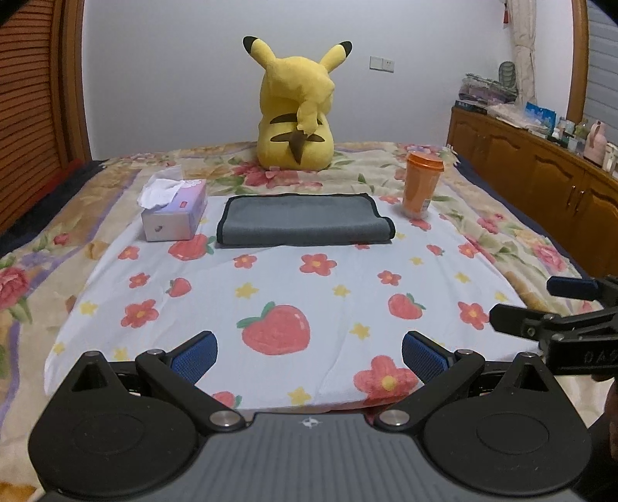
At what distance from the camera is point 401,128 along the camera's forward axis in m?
1.739

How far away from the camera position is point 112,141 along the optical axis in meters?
1.417

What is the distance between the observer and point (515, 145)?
1.176 metres

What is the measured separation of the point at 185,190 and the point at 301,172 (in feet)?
1.242

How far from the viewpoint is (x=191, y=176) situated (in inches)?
30.11

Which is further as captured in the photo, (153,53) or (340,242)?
(153,53)

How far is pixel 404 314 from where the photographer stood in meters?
0.347

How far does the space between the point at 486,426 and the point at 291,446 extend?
0.045 meters

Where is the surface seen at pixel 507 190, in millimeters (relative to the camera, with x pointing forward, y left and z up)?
(1305, -1103, 436)

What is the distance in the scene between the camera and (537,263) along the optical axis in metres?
0.509

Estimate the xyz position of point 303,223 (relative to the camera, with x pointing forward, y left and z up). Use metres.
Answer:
(0.480, 0.015, 0.074)

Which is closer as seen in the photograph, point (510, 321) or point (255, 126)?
point (510, 321)

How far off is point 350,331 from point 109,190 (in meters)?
0.707

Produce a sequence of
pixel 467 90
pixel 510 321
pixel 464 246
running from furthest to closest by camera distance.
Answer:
pixel 467 90 > pixel 464 246 > pixel 510 321

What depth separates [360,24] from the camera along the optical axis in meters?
1.265

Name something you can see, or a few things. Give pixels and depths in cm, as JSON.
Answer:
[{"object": "yellow plush toy", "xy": [295, 119], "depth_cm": 72.8}, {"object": "white sheet", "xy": [309, 301], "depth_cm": 35.5}, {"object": "bed", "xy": [521, 247], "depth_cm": 56.1}, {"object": "lilac tissue box", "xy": [174, 214], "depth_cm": 42.1}, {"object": "grey towel", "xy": [303, 226], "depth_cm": 46.4}, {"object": "wooden cabinet", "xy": [541, 165], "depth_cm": 102.1}]

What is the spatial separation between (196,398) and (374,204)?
0.560 meters

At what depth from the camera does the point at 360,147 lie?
1024mm
